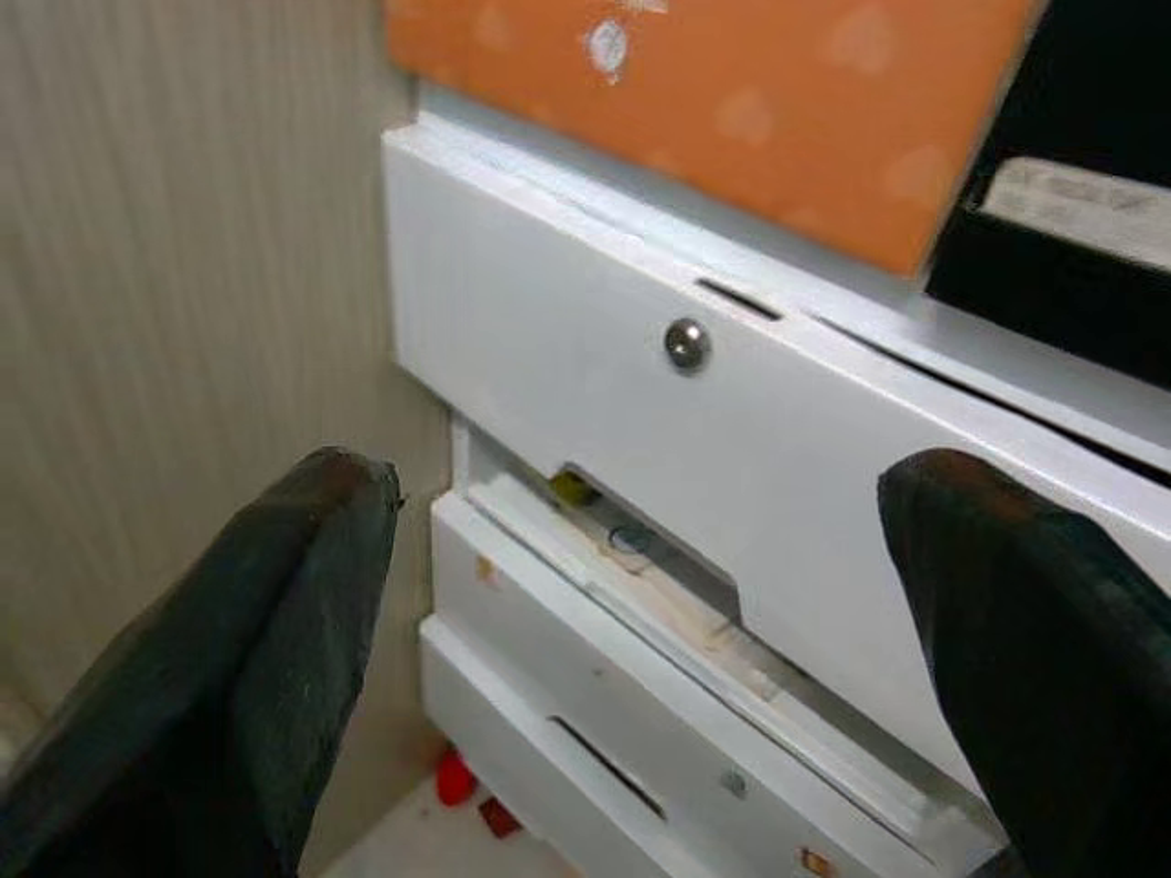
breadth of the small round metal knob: 0.019 m
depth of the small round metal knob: 0.278 m
